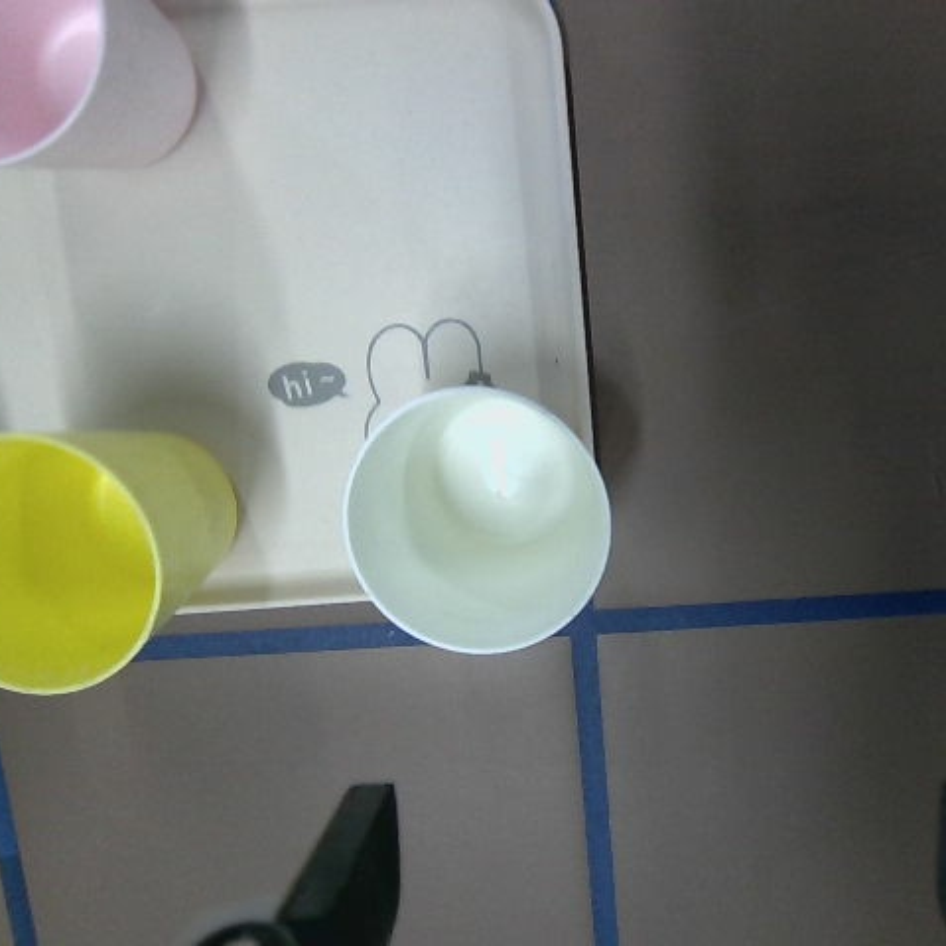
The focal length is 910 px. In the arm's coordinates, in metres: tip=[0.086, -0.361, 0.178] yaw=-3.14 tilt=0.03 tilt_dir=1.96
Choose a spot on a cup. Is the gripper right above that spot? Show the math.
Cup: pixel (99, 531)
Going straight down, the gripper lands at: (636, 555)
Gap right in the image: about -0.188 m
Gap up in the image: about 0.019 m
Image right, in the arm's axes = (cos(yaw), sin(yaw)) = (cos(-3.14), sin(-3.14)) = (-1.000, -0.002)
Image up, in the arm's axes = (-sin(yaw), cos(yaw)) = (0.002, -1.000)
Move = gap right * image right + gap up * image up = -0.188 * (-1.000, -0.002) + 0.019 * (0.002, -1.000) = (0.188, -0.019) m
Target = tip + move = (0.086, -0.361) + (0.188, -0.019) = (0.274, -0.380) m
Length of the move = sqrt(0.188^2 + (-0.019)^2) = 0.189 m
Lined up (within 0.02 m)? 0.189 >= 0.02, so no
